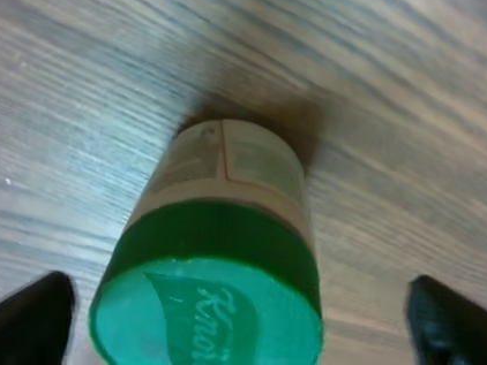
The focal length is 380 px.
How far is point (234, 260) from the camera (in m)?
0.085
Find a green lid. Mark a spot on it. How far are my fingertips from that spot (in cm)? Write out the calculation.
Where the fingertips would meet: at (247, 293), depth ~ 9.5 cm
Green lid: at (209, 299), depth ~ 8.7 cm
Forward = object depth - fingertip depth = 8.7 - 9.5 = -0.8 cm
Right of the fingertips ~ -0.9 cm
Down from the fingertips ~ -0.1 cm
Total distance = sqrt(forward**2 + right**2 + down**2) = sqrt((-0.8)**2 + (-0.9)**2 + (-0.1)**2) = 1.2 cm
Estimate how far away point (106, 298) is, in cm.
8.8
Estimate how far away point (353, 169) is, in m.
0.171
